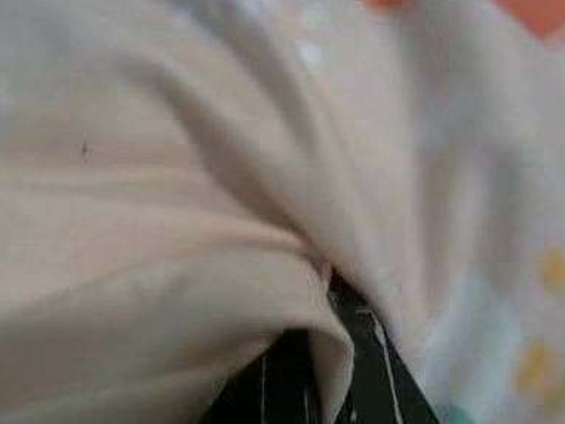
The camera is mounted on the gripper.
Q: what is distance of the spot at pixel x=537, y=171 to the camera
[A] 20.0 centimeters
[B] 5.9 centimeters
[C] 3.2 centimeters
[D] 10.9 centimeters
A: D
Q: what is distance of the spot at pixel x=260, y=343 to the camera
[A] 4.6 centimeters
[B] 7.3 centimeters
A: B
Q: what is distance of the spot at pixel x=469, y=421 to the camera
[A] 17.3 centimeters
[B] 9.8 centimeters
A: B
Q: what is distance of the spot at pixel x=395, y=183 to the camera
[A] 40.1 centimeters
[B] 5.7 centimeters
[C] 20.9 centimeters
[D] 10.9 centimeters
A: D
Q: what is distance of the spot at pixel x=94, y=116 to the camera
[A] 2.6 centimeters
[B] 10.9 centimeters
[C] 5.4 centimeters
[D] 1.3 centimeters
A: B
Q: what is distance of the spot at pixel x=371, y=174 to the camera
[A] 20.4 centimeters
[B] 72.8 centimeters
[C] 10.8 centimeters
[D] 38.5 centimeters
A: C
